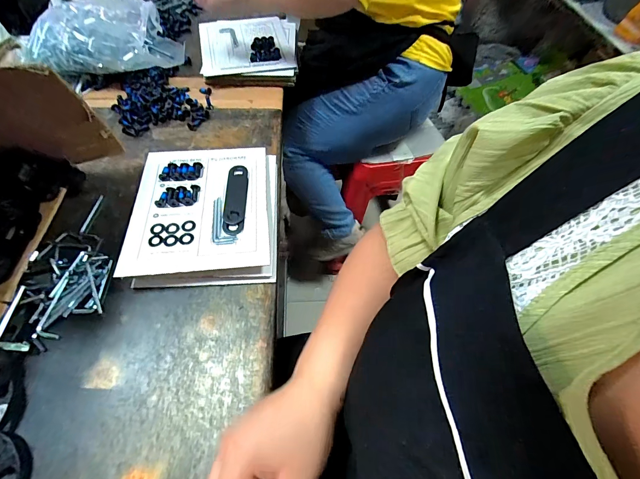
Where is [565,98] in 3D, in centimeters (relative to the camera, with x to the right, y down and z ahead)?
(14.0, -8.1, 18.3)

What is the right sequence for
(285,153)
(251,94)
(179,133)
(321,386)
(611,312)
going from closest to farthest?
(611,312), (321,386), (179,133), (251,94), (285,153)

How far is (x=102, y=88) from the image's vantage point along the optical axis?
684mm

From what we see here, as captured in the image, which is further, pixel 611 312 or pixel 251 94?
pixel 251 94

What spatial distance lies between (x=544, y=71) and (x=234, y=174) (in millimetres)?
1799

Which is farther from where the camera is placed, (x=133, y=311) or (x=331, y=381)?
(x=133, y=311)

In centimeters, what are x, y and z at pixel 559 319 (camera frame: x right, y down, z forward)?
(12.3, 4.1, 16.5)

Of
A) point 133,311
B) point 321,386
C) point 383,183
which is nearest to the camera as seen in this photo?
point 321,386

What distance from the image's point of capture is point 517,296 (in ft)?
0.60

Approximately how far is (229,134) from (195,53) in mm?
319

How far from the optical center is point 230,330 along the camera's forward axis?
1.353 ft

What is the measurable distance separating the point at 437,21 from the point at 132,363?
829mm

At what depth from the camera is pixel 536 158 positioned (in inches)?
7.80

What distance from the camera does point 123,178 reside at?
0.54 m

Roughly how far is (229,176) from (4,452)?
0.41 metres

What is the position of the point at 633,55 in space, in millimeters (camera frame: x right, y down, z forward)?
(176, -103, 180)

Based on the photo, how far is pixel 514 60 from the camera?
5.340 ft

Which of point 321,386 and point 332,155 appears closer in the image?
point 321,386

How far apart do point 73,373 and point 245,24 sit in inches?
31.34

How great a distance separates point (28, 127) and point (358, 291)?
1.671ft

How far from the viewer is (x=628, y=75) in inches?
6.89

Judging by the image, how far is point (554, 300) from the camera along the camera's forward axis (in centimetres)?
16.9

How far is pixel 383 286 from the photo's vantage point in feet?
1.06
